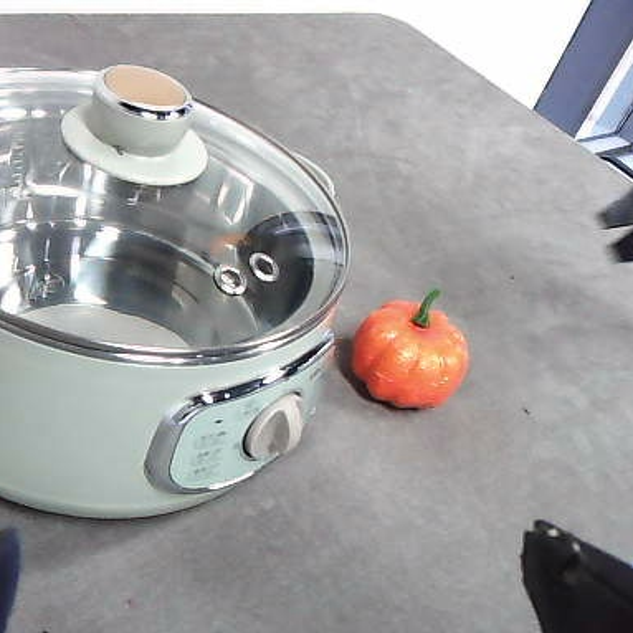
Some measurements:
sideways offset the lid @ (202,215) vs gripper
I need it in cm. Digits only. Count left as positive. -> 5
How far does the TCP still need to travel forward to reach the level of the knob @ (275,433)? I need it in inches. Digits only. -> 9
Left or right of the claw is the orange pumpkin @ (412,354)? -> right
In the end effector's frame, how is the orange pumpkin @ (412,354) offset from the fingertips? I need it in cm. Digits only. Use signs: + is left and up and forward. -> (-9, -8, 38)
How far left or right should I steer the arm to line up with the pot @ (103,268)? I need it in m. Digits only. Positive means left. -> 0.11
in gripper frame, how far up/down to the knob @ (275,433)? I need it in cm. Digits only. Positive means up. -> -8
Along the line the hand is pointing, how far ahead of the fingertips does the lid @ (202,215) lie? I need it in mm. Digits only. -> 373
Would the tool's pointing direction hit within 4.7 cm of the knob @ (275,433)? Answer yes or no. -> No.
